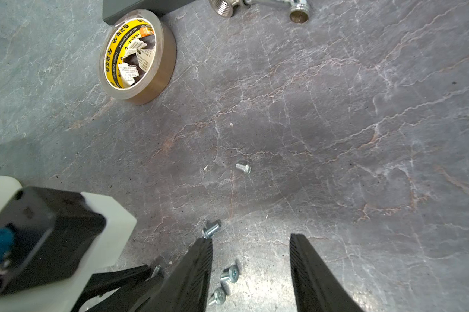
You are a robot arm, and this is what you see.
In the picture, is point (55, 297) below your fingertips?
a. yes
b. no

a. yes

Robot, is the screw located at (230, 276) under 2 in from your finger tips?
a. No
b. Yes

a. No

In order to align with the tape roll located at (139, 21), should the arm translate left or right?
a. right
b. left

b. left

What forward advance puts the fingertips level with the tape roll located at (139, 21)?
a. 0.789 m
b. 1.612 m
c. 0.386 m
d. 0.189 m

d. 0.189 m

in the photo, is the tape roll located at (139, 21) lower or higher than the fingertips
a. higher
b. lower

a. higher

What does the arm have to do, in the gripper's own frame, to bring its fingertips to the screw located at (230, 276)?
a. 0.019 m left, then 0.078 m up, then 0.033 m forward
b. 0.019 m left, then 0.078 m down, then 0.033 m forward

b. 0.019 m left, then 0.078 m down, then 0.033 m forward

